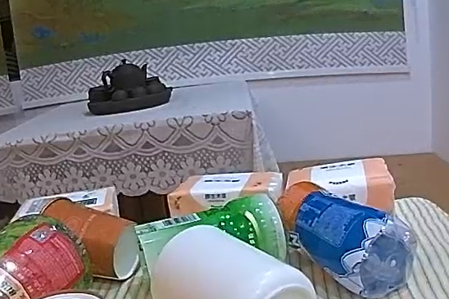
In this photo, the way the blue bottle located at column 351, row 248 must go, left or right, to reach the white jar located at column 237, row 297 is left.
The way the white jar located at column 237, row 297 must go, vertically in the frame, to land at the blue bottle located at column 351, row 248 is up.
